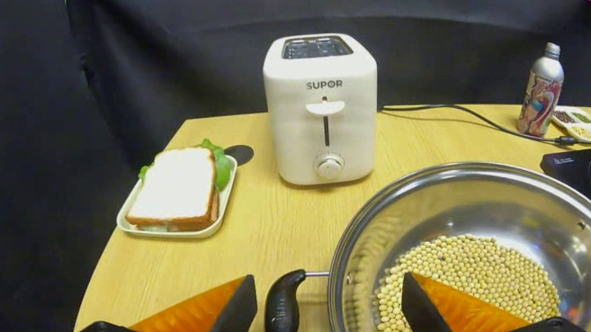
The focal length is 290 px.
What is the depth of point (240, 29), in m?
0.465
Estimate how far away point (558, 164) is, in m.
0.295
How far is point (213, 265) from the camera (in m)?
0.240
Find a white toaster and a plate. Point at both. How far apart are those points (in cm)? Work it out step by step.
White toaster: at (318, 65), depth ≈ 25.7 cm
Plate: at (126, 227), depth ≈ 24.7 cm
Gap in the image plane ≈ 28.2 cm
Depth gap = 25.7 - 24.7 = 1.0 cm
Straight-line distance = sqrt(gap in the image plane^2 + depth gap^2) = sqrt(28.2^2 + 1.0^2) = 28.2 cm
